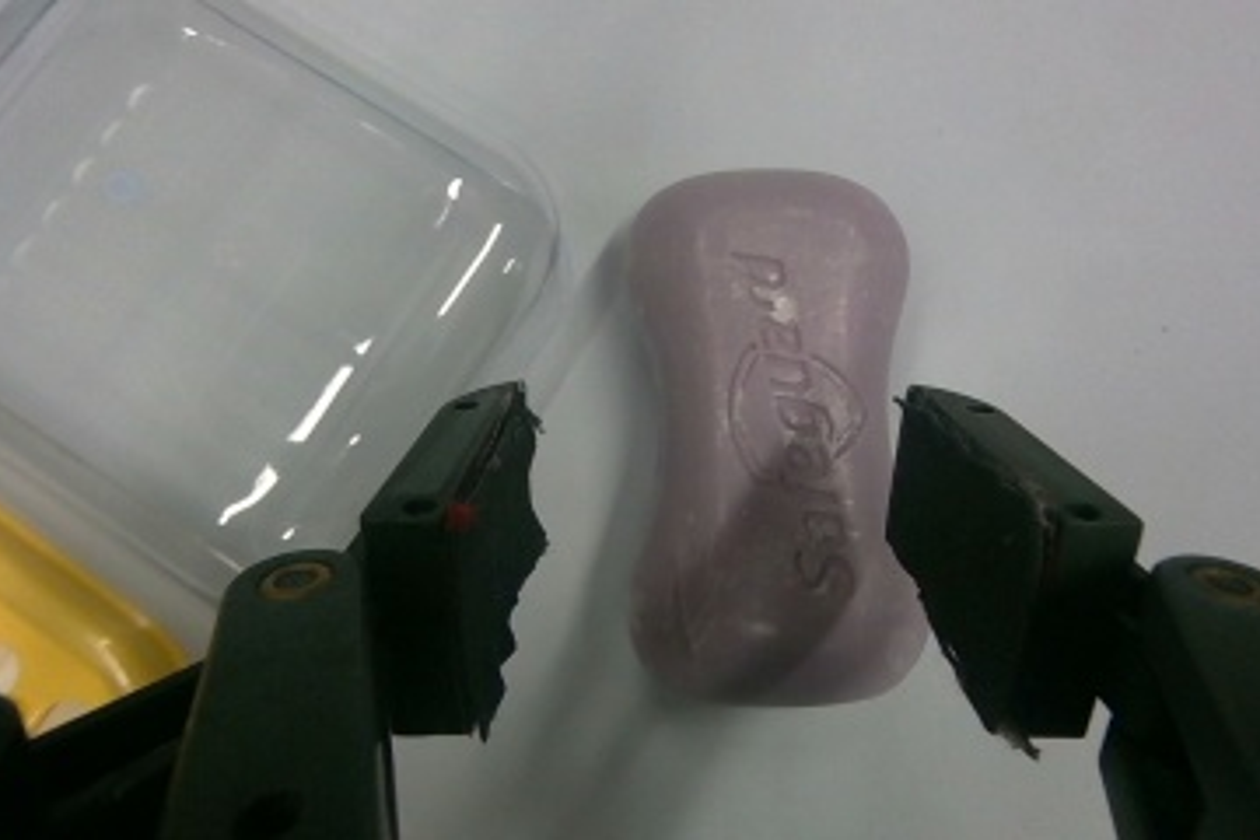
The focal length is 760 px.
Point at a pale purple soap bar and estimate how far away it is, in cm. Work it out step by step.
Pixel: (782, 621)
Edge pixels: (774, 172), (779, 701)
Size in pixels = √((779 - 774)² + (701 - 172)²) = 529 px
Actual size ≈ 8.8 cm
Distance = focal length · actual size / size in pixels = 760 · 8.8 / 529 = 12.6 cm
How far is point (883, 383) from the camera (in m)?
0.126
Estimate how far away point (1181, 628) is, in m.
0.061
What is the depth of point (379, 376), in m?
0.152
